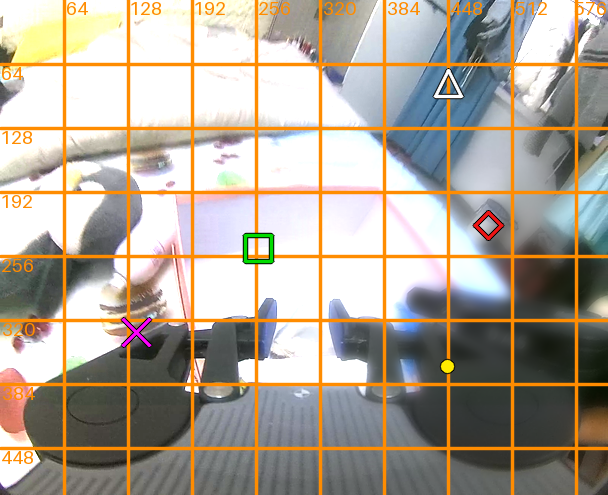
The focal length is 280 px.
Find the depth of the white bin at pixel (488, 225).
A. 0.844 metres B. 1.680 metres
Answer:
B.
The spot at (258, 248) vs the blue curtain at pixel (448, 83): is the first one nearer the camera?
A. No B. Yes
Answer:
B.
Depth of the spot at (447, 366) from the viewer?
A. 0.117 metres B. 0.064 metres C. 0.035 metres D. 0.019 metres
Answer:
B.
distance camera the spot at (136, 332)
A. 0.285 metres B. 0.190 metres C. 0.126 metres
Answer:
A.
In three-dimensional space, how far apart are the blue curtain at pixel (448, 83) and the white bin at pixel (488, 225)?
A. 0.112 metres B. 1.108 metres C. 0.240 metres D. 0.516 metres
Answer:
B.
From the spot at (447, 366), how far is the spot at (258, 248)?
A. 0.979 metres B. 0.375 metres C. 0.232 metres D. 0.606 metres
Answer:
B.
